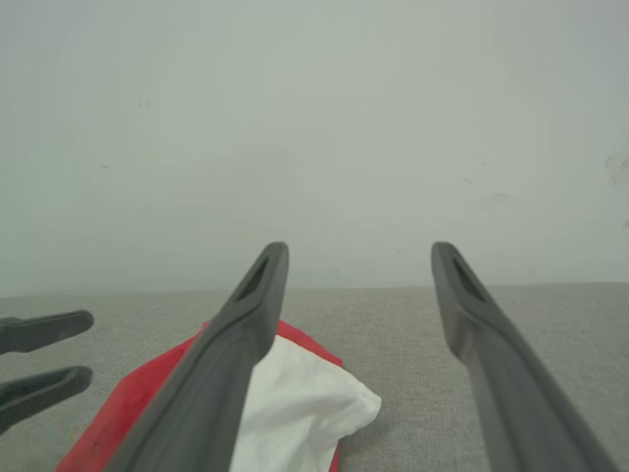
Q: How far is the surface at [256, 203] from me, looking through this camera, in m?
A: The camera is 0.617 meters from the surface at [256, 203].
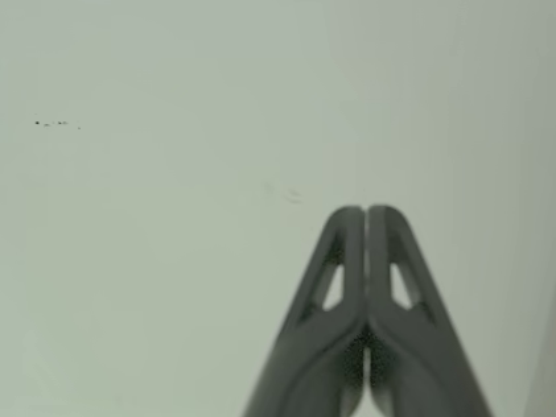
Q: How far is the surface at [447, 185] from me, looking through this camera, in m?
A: The camera is 0.681 meters from the surface at [447, 185].
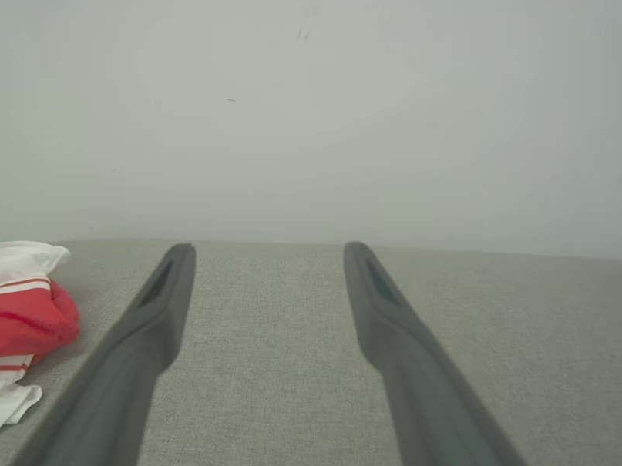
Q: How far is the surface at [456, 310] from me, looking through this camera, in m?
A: The camera is 0.367 meters from the surface at [456, 310].
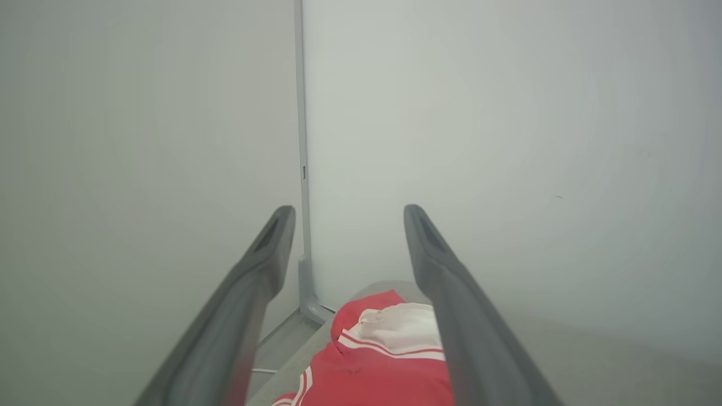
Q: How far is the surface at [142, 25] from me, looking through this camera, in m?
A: The camera is 0.404 meters from the surface at [142, 25].
